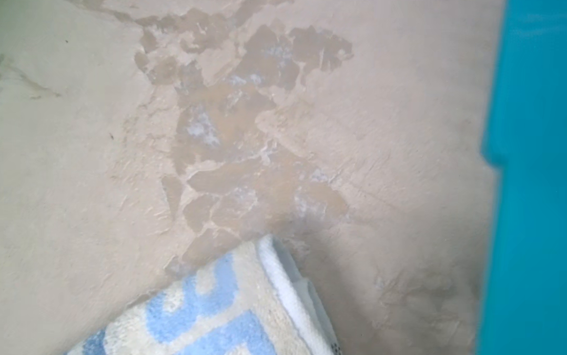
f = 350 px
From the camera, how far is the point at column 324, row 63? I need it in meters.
About 0.198 meters.
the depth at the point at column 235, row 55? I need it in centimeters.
Roughly 21.5 centimeters from the viewpoint.
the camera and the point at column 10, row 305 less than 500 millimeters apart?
Yep.
